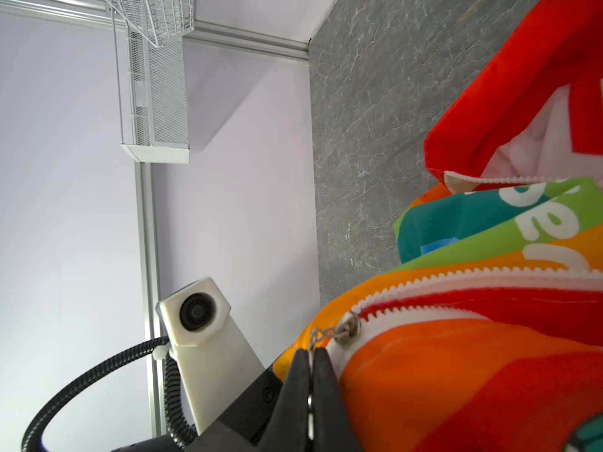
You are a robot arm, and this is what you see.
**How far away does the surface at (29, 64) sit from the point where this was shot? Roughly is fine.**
49 centimeters

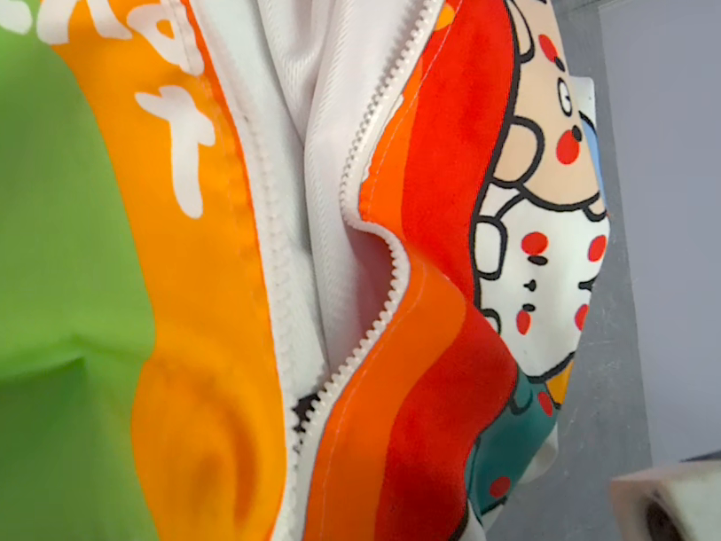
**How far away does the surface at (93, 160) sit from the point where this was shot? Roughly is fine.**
11 centimeters

